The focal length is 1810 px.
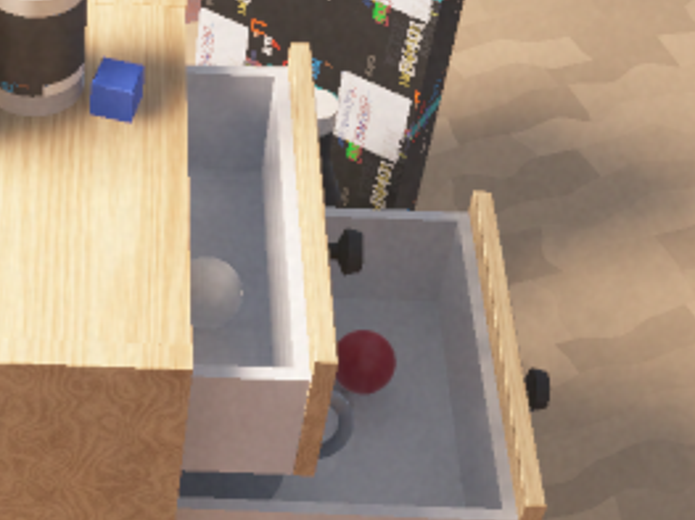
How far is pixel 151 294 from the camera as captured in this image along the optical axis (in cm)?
93.6

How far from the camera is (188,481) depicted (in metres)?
1.113

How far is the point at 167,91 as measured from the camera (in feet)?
3.420

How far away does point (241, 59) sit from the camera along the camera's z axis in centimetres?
137.3

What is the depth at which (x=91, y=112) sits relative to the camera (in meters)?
1.018

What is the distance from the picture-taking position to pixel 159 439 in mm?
946

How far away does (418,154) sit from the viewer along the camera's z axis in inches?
54.58

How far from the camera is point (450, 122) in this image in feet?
5.329

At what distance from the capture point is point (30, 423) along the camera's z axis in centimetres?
92.9
